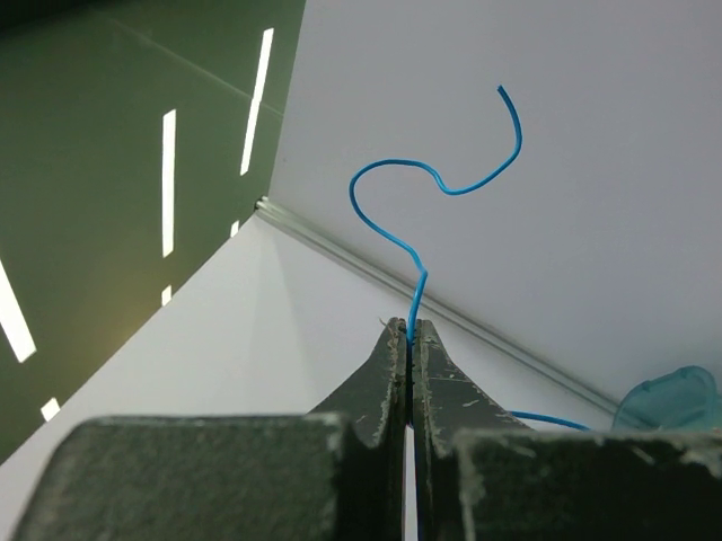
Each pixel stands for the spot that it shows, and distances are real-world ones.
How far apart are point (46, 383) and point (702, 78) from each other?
232.8 centimetres

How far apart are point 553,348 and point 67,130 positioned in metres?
2.084

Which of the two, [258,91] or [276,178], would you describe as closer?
[276,178]

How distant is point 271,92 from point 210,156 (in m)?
0.547

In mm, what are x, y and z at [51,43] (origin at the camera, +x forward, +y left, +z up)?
(2090, 1244, 919)

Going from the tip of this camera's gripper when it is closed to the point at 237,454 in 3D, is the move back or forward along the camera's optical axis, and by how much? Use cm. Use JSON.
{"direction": "back", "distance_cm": 11.4}

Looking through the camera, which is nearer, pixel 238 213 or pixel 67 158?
pixel 67 158

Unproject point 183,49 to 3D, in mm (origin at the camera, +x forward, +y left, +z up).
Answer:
(2565, 896, 1127)

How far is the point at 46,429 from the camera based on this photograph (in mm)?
712

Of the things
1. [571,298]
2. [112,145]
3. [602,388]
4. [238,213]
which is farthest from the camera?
[238,213]

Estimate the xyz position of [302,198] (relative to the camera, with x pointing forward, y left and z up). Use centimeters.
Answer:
(100.0, 11.4, 14.4)

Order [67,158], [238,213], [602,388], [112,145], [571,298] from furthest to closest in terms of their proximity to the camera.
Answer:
[238,213]
[112,145]
[67,158]
[602,388]
[571,298]

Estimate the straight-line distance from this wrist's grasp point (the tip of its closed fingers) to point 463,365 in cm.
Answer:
85.0

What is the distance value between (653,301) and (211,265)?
796 mm

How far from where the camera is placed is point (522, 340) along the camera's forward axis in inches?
38.66

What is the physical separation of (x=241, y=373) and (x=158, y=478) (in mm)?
837

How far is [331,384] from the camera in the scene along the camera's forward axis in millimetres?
862

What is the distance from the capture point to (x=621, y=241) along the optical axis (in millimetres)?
745

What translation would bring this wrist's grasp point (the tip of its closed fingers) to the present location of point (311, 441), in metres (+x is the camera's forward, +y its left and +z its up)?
(-0.115, 0.019, 0.008)

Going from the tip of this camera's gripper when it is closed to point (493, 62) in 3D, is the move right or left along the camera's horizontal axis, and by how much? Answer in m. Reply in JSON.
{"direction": "right", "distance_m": 0.169}

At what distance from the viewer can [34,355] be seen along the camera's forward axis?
6.559 feet

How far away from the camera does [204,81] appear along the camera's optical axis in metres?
2.652

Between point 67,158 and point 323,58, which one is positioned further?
point 67,158

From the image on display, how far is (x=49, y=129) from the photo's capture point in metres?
2.038

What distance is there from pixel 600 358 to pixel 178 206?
2.245 meters

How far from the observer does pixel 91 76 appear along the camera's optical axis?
223.0 centimetres

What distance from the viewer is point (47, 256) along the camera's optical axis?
2026mm
